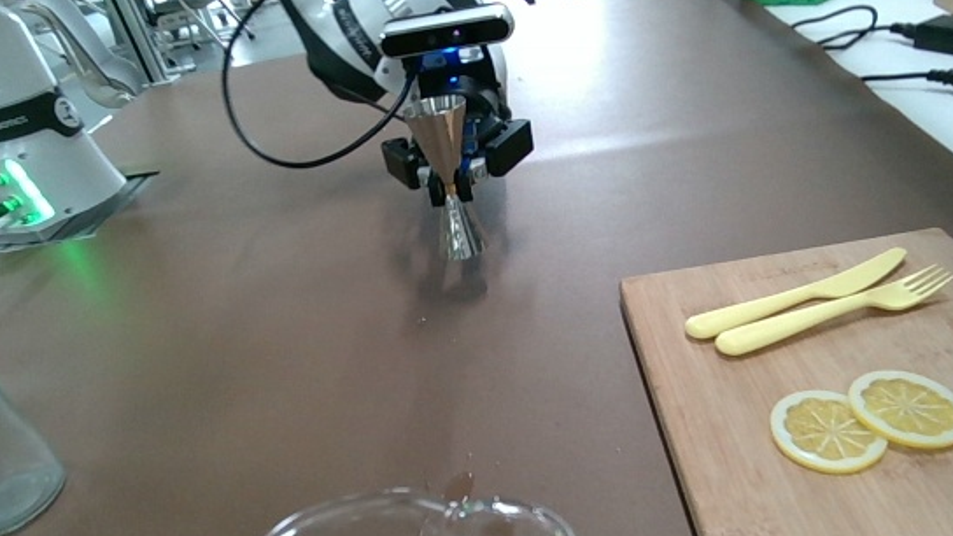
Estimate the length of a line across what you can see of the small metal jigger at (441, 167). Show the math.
Actual size ≈ 13.6 cm
Edge pixels: (432, 97), (455, 260)
Size in pixels = sqrt((455 - 432)^2 + (260 - 97)^2) = 165 px
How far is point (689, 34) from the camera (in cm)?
104.3
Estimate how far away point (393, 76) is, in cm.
64.0
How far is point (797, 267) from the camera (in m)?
0.488
